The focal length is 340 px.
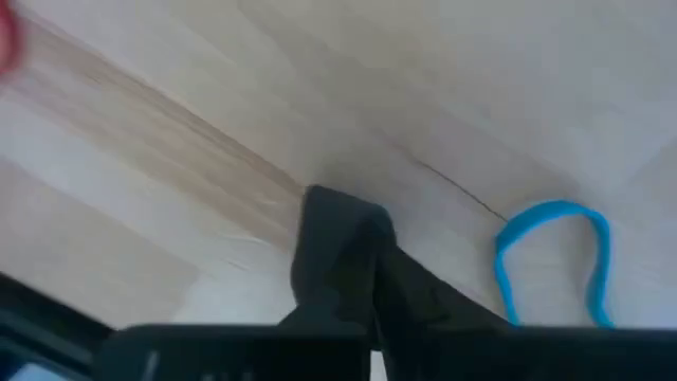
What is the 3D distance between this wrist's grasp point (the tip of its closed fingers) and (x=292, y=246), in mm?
25

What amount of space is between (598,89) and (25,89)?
0.158m

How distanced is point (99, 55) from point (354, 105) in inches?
2.80

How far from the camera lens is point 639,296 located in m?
0.112

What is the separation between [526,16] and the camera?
84 mm

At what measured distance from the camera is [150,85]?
95 mm

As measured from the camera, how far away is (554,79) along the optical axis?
0.291ft

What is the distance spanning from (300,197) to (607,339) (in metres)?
0.082

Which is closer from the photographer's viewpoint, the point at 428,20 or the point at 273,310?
the point at 428,20

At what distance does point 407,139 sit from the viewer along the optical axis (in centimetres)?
9.7

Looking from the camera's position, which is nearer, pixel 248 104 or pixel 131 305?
pixel 248 104

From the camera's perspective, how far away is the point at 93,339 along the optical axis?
131mm

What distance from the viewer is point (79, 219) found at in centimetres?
11.3

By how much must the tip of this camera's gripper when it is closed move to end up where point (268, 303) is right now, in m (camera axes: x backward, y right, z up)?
(-0.013, -0.035, -0.022)

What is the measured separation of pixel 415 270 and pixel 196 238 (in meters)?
0.074

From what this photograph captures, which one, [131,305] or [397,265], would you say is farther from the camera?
[131,305]

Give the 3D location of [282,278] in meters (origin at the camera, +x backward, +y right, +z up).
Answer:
(-0.117, -0.018, -0.031)

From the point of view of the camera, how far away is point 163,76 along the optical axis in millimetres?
94

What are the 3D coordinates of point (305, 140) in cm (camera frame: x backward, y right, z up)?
(-9.9, -0.9, 1.4)

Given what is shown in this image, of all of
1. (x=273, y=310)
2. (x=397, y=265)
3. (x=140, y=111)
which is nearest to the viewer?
(x=397, y=265)

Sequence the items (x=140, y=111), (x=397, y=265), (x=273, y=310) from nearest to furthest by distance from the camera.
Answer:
(x=397, y=265) < (x=140, y=111) < (x=273, y=310)

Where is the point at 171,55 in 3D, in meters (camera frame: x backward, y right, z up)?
(-0.092, -0.045, 0.036)

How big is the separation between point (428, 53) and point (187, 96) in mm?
67

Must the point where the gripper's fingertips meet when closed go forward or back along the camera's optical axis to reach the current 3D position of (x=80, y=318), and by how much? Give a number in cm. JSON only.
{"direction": "forward", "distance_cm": 2.1}

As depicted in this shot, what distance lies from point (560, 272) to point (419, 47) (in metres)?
0.084

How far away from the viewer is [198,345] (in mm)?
33

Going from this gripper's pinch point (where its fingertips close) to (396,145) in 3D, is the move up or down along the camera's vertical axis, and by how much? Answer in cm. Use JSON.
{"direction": "up", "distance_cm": 3.1}
